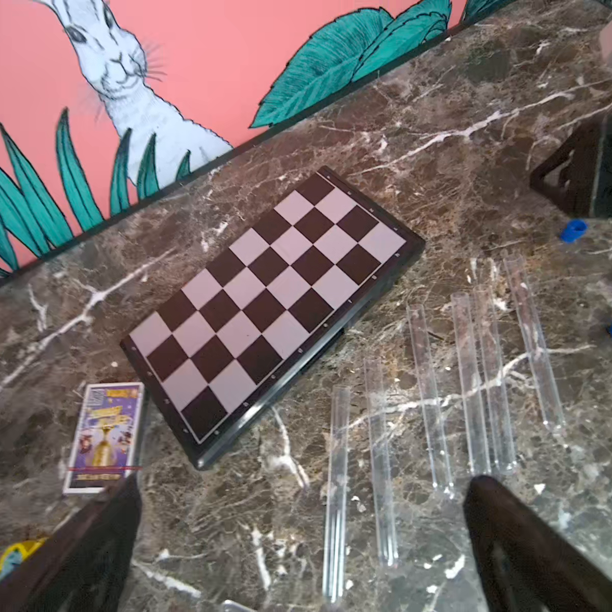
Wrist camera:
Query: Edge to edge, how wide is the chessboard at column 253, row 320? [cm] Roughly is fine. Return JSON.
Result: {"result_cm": 14}
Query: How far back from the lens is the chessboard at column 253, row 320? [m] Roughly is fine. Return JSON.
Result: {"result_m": 0.33}
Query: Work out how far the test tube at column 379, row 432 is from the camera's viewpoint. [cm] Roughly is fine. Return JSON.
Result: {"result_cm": 30}
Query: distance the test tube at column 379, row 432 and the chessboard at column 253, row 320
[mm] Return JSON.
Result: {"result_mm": 146}
